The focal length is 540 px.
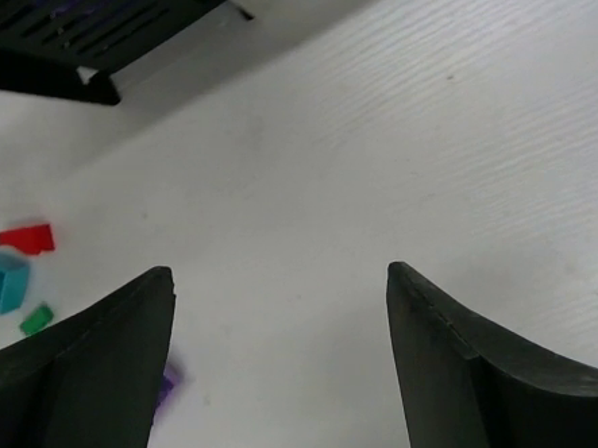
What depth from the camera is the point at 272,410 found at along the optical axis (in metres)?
0.329

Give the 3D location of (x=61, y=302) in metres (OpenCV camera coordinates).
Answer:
(-0.160, 0.053, 0.360)

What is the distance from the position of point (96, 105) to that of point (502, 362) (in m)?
0.314

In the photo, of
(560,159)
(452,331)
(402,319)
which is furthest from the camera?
(560,159)

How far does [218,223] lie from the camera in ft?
1.058

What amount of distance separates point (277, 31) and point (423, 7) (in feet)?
0.265

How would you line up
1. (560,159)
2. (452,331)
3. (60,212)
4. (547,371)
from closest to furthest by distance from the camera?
(547,371)
(452,331)
(560,159)
(60,212)

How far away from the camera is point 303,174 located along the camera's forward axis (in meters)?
0.305

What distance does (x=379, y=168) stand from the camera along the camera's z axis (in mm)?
293

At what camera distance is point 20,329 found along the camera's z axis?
14.57 inches

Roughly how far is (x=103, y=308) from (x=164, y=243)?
22.9 centimetres

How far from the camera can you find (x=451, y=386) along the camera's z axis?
89 mm

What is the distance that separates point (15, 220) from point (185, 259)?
129mm

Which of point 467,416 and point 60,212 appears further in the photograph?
point 60,212

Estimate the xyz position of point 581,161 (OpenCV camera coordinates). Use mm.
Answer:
(142, -32, 266)

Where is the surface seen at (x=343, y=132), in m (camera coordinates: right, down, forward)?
(0.025, -0.051, 0.296)

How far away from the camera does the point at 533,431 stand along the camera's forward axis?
0.192 ft

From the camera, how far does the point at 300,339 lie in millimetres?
318

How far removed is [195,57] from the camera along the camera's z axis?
31.2 centimetres

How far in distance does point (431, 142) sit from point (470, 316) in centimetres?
19.6

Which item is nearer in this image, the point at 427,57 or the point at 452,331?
the point at 452,331

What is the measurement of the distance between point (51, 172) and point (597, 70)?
325 millimetres
